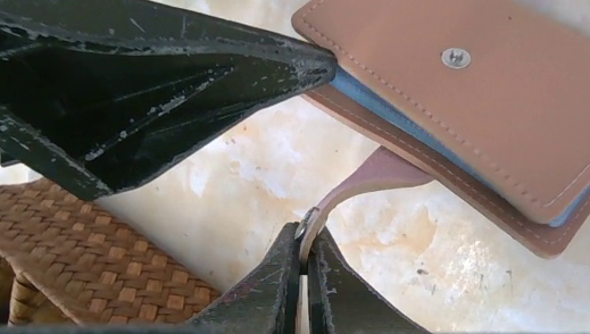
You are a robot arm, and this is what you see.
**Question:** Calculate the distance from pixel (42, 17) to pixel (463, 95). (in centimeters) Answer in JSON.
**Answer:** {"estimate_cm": 10.7}

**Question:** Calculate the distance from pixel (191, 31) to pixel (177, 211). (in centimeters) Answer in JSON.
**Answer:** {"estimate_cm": 19.5}

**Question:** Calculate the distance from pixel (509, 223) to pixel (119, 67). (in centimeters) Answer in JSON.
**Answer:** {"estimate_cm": 11.0}

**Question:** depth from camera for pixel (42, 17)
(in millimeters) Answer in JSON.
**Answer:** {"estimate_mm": 94}

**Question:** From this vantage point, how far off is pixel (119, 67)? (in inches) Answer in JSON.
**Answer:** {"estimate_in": 4.8}

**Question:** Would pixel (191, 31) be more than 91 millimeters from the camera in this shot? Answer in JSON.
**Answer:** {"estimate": true}

